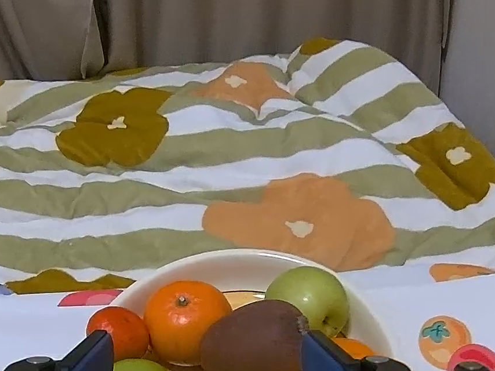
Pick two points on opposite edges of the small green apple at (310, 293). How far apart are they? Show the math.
True span ≈ 5.2 cm
Edges: (281, 274), (348, 319)
Apparent span = √((348 - 281)² + (319 - 274)²) = 81 px
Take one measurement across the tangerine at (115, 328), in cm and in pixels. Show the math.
True span ≈ 3.8 cm
Edges: (98, 311), (143, 355)
Apparent span = √((143 - 98)² + (355 - 311)²) = 63 px
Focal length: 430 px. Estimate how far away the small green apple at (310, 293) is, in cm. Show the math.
Depth = focal length · true span / apparent span = 430 · 5.2 / 81 = 27.6 cm
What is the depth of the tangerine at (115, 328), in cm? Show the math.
Depth = focal length · true span / apparent span = 430 · 3.8 / 63 = 25.9 cm
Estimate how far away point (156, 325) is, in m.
0.27
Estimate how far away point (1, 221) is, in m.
0.72
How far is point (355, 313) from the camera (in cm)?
27.5
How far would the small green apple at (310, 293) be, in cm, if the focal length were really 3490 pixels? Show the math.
Depth = focal length · true span / apparent span = 3490 · 5.2 / 81 = 224.0 cm
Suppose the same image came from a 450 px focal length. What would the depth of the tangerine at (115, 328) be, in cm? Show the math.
Depth = focal length · true span / apparent span = 450 · 3.8 / 63 = 27.1 cm
